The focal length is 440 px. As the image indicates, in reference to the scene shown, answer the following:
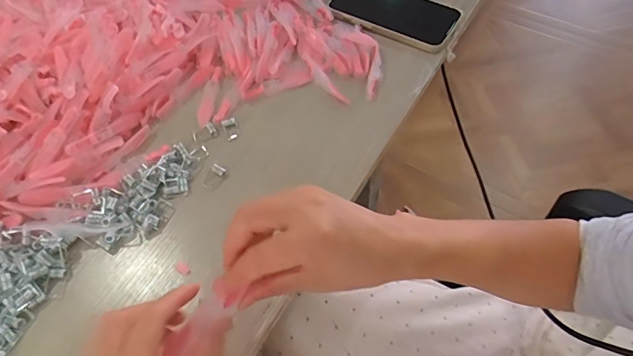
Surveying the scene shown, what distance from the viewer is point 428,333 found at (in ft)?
1.36

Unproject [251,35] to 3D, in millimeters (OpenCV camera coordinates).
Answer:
(-71, -155, 466)

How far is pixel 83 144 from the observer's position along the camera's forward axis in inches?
15.73

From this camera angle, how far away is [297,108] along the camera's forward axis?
436 mm

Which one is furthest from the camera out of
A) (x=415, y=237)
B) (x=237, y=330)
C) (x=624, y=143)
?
(x=624, y=143)

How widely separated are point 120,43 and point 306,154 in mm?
227

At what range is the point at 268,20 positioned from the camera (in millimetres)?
480

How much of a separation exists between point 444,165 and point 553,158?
33.0cm

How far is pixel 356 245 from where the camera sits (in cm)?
27.5

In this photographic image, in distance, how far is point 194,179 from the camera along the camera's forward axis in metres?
0.40

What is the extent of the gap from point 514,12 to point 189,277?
165.3 cm

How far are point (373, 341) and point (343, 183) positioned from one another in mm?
140

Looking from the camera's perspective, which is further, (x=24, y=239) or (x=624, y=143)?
(x=624, y=143)

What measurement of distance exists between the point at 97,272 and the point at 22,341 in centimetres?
6.8

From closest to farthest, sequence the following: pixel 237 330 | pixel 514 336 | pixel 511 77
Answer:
pixel 237 330 → pixel 514 336 → pixel 511 77

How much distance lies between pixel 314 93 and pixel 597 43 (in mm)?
1525

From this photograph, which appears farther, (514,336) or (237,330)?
(514,336)

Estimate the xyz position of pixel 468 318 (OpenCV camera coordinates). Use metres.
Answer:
(0.147, 0.134, 0.437)

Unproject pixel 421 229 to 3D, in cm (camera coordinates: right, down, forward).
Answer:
(7.5, 3.6, 31.7)

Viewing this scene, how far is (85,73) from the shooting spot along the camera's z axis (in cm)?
43.0

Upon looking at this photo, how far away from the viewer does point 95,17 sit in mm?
471

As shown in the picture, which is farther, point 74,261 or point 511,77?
point 511,77

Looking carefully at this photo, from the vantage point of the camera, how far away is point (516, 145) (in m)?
1.31
